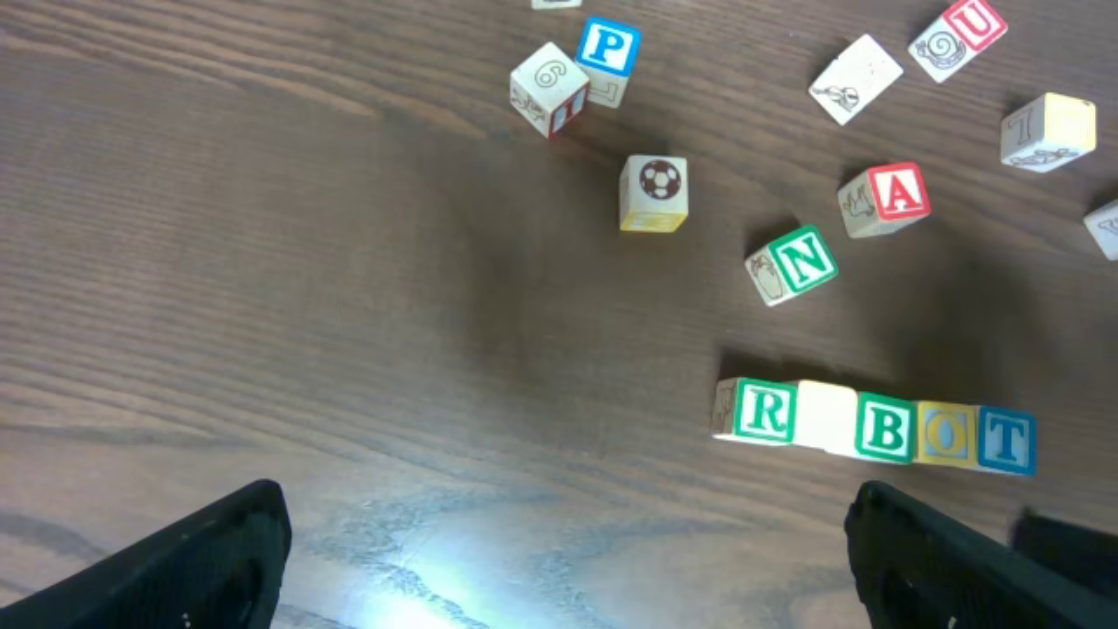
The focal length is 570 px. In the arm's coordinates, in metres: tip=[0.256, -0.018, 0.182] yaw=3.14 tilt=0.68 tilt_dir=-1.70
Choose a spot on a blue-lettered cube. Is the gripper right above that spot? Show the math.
Blue-lettered cube: at (612, 41)
Going straight down, the gripper lands at: (519, 464)
Offset right in the picture: about 0.042 m
Offset up in the picture: about 0.216 m
Picture right, in the arm's axes = (cos(yaw), sin(yaw)) = (cos(3.14), sin(3.14)) = (-1.000, 0.002)
Picture up, in the arm's axes = (-sin(yaw), cos(yaw)) = (-0.002, -1.000)
Move = offset right * picture right + offset up * picture up = 0.042 * (-1.000, 0.002) + 0.216 * (-0.002, -1.000) = (-0.042, -0.216) m
Target = tip + move = (0.256, -0.018) + (-0.042, -0.216) = (0.214, -0.234) m
Length of the move = sqrt((-0.042)^2 + (-0.216)^2) = 0.220 m
Lined up (within 0.02 m)? 0.220 >= 0.02, so no
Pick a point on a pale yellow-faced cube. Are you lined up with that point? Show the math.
Pale yellow-faced cube: at (654, 175)
Going straight down, the gripper lands at: (519, 464)
Offset right in the picture: about 0.063 m
Offset up in the picture: about 0.141 m
Picture right, in the arm's axes = (cos(yaw), sin(yaw)) = (cos(3.14), sin(3.14)) = (-1.000, 0.002)
Picture up, in the arm's axes = (-sin(yaw), cos(yaw)) = (-0.002, -1.000)
Move = offset right * picture right + offset up * picture up = 0.063 * (-1.000, 0.002) + 0.141 * (-0.002, -1.000) = (-0.063, -0.141) m
Target = tip + move = (0.256, -0.018) + (-0.063, -0.141) = (0.193, -0.159) m
Length of the move = sqrt((-0.063)^2 + (-0.141)^2) = 0.154 m
Lined up (within 0.02 m)? 0.154 >= 0.02, so no
